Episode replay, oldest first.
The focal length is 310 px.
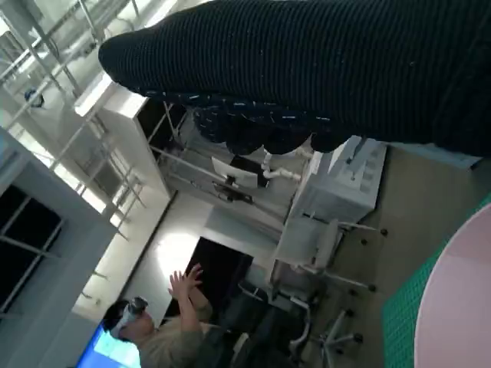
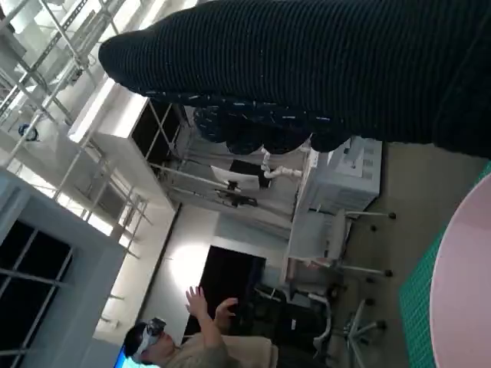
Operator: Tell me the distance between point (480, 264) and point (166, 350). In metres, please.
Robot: 1.43
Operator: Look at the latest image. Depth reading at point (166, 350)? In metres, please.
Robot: 1.37
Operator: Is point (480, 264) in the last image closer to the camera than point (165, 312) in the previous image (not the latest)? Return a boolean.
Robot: true
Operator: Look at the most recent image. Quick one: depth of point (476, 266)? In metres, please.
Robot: 0.23
